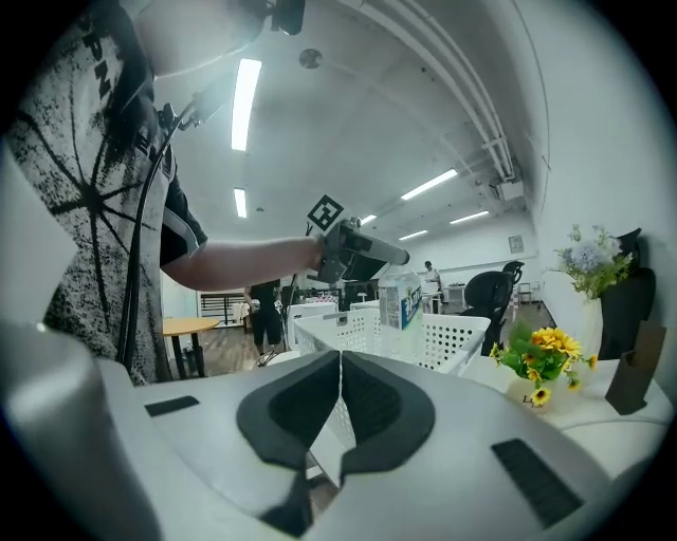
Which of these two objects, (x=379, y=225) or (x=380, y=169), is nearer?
(x=380, y=169)

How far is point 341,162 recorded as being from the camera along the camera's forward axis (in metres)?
3.072

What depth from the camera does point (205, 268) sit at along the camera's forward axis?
23.5 cm

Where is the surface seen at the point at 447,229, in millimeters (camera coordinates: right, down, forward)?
(4044, -1607, 5247)

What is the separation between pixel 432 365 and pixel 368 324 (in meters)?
0.222

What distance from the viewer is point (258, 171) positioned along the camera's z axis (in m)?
3.056

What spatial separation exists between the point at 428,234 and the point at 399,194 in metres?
2.385

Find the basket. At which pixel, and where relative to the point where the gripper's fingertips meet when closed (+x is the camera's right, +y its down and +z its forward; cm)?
[435,335], offset (22.2, 9.0, 21.1)

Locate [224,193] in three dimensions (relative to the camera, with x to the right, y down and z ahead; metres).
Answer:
(-3.128, -2.134, 3.523)

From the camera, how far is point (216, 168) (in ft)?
8.563

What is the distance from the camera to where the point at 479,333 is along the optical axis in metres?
0.170

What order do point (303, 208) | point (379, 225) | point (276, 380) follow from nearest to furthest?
point (276, 380)
point (303, 208)
point (379, 225)

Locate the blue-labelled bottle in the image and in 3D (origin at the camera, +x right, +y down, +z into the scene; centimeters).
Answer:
[400,299], at (8.8, 4.0, 22.5)

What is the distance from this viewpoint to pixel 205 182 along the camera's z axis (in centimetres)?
290.2

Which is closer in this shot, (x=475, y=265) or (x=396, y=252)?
(x=396, y=252)

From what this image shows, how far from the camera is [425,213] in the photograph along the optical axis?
5.223 meters

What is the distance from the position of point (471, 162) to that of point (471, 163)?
0.024m

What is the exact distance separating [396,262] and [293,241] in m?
0.190

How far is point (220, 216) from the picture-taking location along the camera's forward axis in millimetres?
4334
